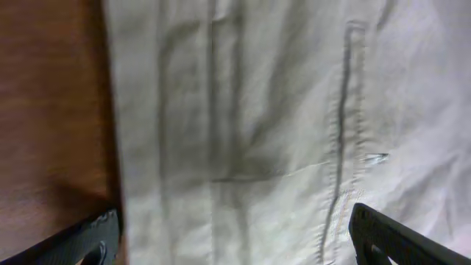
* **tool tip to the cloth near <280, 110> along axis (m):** 0.049
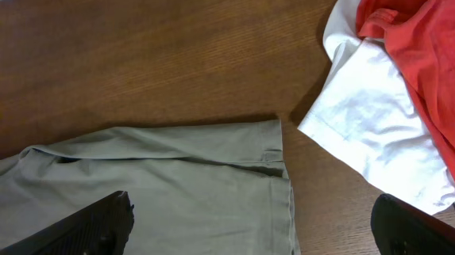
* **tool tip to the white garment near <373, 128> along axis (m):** 0.135
